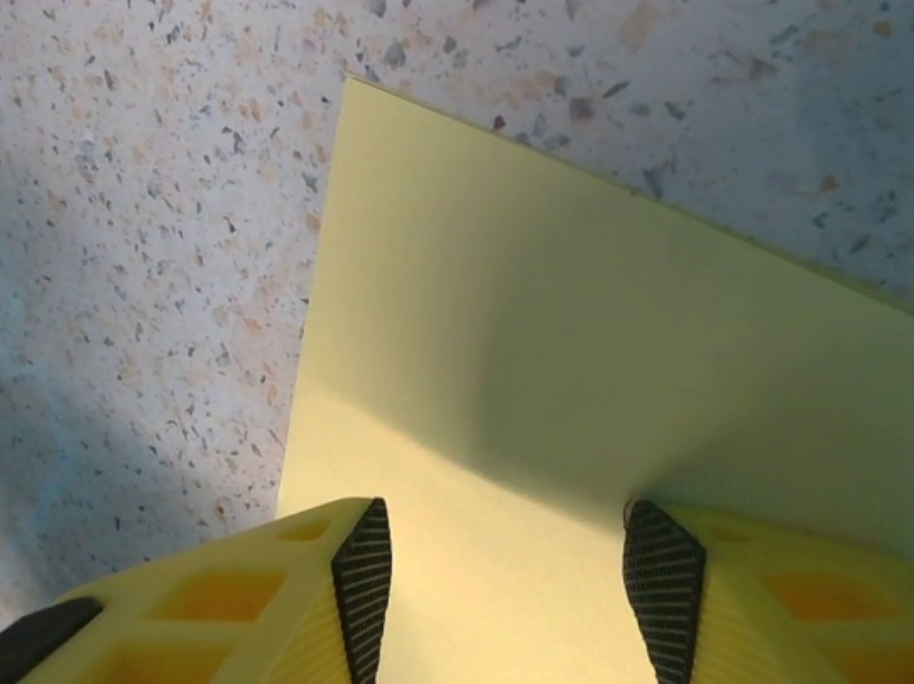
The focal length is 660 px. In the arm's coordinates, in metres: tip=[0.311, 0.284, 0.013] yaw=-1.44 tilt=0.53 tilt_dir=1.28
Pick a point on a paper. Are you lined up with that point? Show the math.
Paper: at (538, 347)
Going straight down, the gripper lands at: (540, 506)
Offset right in the image ≈ 0.000 m
Offset up in the image ≈ 0.025 m
Image right, in the arm's axes = (cos(yaw), sin(yaw)) = (cos(-1.44), sin(-1.44)) = (0.130, -0.991)
Image up, in the arm's axes = (-sin(yaw), cos(yaw)) = (0.991, 0.130)
Move = offset right × image right + offset up × image up = 0.000 × (0.130, -0.991) + 0.025 × (0.991, 0.130) = (0.025, 0.003) m
New position = tip + move = (0.311, 0.284) + (0.025, 0.003) = (0.336, 0.287) m
Length of the move = √(0.025² + 0.003²) = 0.025 m
Lined up (within 0.02 m)? 0.025 ≥ 0.02, so no
